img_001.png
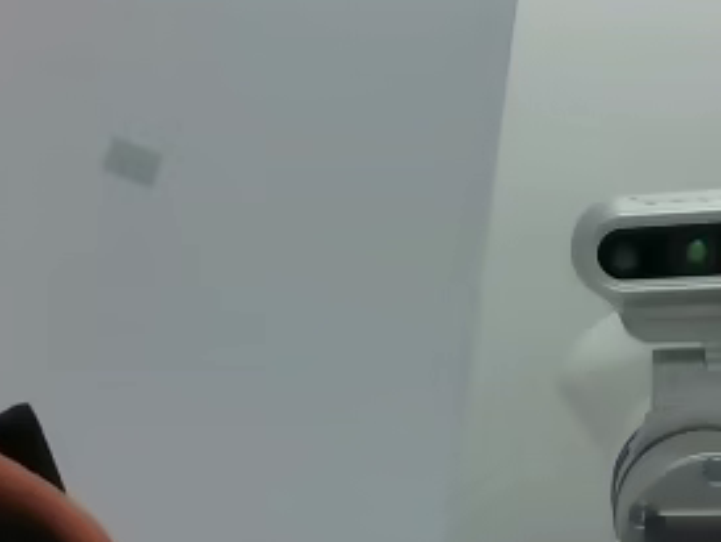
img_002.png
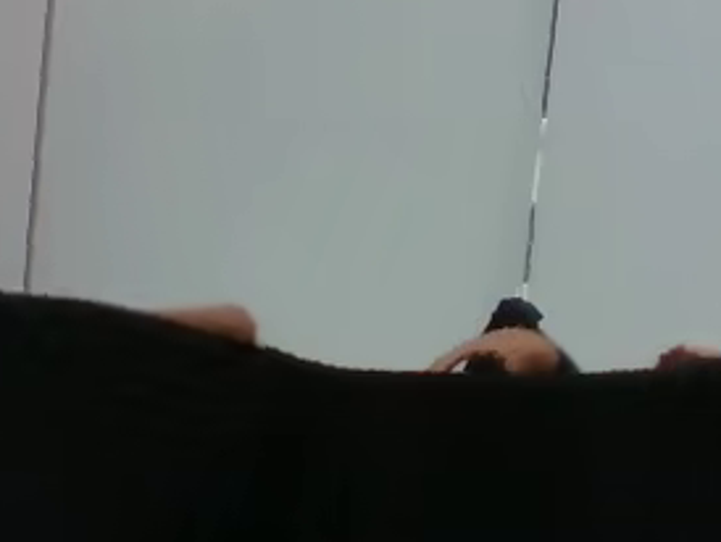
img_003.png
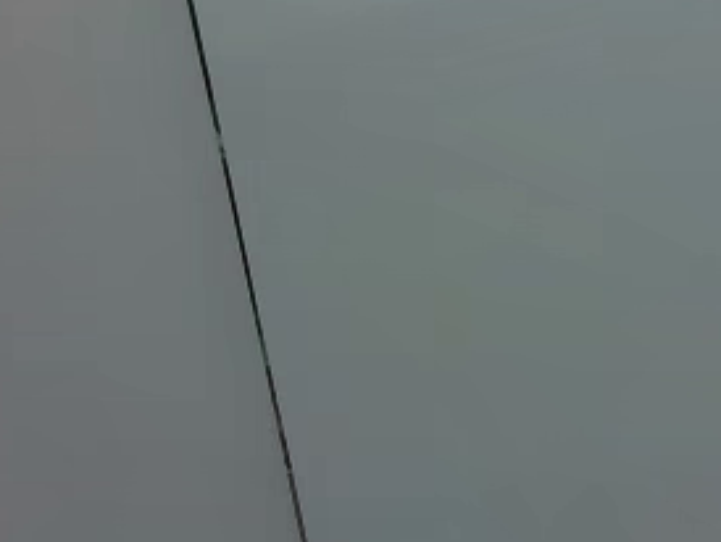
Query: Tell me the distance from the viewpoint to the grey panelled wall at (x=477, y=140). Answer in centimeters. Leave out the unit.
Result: 91.6
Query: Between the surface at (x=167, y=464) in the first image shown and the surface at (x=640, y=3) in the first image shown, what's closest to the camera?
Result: surface at (x=167, y=464) in the first image shown
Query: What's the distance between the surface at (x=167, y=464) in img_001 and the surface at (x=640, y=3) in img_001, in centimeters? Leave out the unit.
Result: 131.1
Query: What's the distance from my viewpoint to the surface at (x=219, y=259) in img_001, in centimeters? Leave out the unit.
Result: 89.1
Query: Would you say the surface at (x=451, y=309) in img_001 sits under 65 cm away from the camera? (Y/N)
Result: N.
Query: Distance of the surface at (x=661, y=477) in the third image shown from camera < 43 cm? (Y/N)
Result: N.
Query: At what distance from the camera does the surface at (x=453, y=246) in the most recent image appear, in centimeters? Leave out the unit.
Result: 91.3
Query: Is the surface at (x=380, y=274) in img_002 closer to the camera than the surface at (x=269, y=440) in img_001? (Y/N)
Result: Y.
